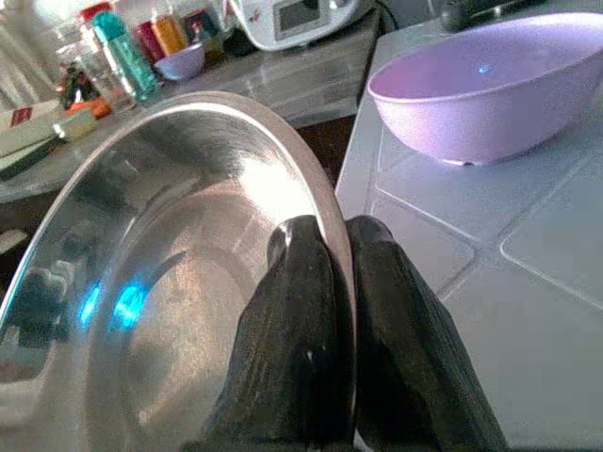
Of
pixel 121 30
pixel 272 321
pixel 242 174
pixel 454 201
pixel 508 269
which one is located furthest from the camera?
pixel 121 30

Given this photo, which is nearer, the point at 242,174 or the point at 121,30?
the point at 242,174

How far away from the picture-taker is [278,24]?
784 millimetres

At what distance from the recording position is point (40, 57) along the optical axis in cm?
124.6

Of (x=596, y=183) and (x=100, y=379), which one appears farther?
(x=596, y=183)

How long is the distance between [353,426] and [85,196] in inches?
6.06

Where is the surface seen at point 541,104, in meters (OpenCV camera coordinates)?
(0.120, -0.059, 0.189)

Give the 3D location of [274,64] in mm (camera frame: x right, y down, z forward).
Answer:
(-53, -316, 765)

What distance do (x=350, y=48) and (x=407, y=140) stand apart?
47.8 centimetres

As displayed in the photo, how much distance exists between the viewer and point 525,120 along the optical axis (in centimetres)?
19.5

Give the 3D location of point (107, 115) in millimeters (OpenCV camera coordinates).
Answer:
(-489, -270, 963)

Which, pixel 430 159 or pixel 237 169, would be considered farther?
pixel 430 159

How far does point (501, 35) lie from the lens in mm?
283

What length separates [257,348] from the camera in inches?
2.33

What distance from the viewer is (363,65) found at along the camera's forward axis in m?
0.549

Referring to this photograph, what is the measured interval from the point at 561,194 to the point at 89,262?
0.783ft

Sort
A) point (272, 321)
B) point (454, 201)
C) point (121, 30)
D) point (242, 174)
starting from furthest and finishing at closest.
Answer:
point (121, 30) → point (454, 201) → point (242, 174) → point (272, 321)

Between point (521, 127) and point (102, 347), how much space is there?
0.231 m

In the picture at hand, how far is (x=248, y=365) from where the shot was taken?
0.058 m

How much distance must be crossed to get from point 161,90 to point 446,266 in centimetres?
96.4

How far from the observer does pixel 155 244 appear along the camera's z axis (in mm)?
171

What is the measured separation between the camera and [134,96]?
91.9cm

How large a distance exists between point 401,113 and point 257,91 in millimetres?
460
